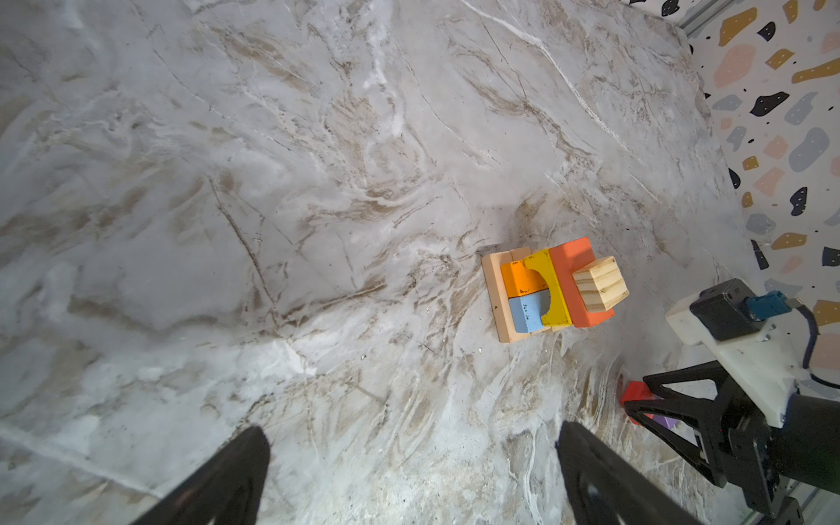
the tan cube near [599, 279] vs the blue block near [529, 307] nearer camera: the tan cube
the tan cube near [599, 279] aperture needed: 33mm
